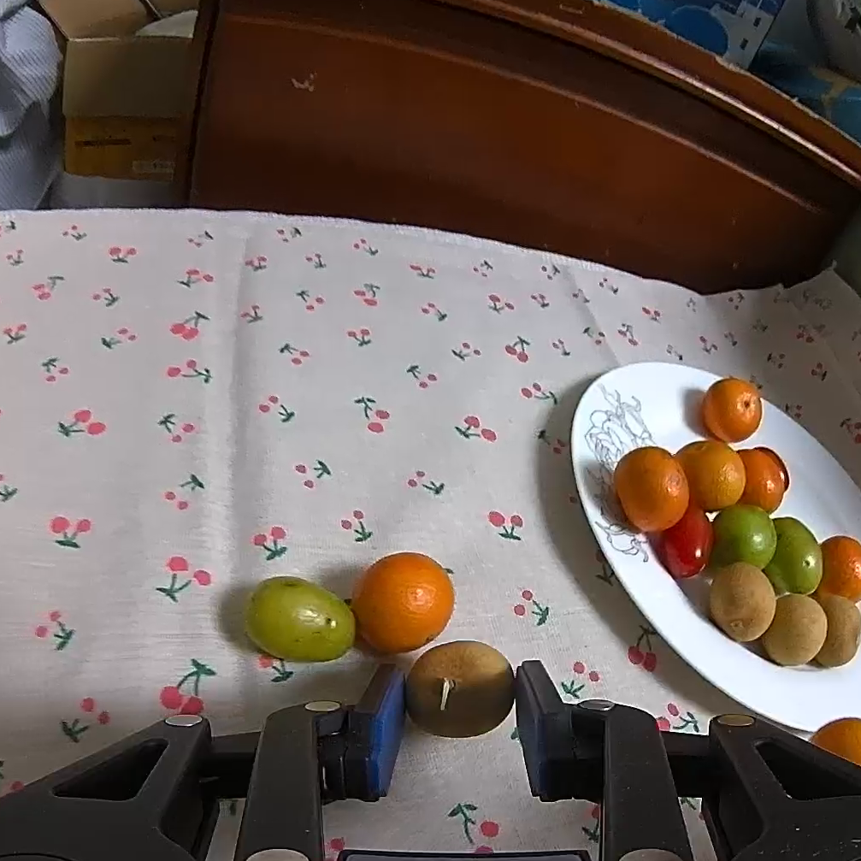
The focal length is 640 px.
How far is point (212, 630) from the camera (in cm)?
17.4
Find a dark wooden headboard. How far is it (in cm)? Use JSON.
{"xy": [515, 122], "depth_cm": 32.8}
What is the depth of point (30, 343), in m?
0.210
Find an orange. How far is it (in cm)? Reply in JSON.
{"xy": [403, 602], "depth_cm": 17.8}
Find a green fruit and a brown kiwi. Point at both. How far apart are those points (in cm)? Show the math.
Green fruit: at (299, 618), depth ≈ 16.6 cm
Brown kiwi: at (459, 687), depth ≈ 14.3 cm
Offset across the image ≈ 4.5 cm
Depth offset = 16.6 − 14.3 = 2.3 cm
Distance = √(offset across the image² + depth offset²) = √(4.5² + 2.3²) = 5.1 cm
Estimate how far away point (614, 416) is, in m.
0.280
